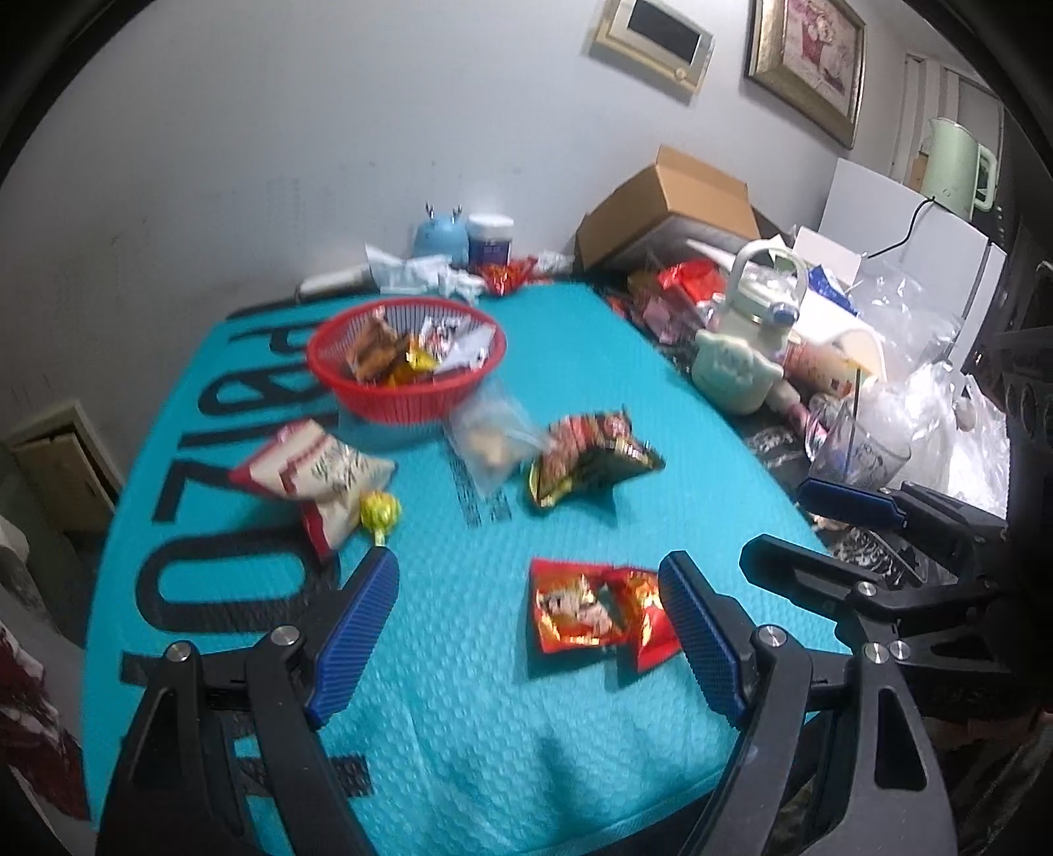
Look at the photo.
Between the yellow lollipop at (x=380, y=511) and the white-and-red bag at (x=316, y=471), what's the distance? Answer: 4.9 cm
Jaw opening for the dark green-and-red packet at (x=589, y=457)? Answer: 8.1 cm
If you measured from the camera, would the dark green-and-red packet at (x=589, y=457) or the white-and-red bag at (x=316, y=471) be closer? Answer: the white-and-red bag
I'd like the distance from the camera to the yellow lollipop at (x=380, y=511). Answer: 24.5 cm
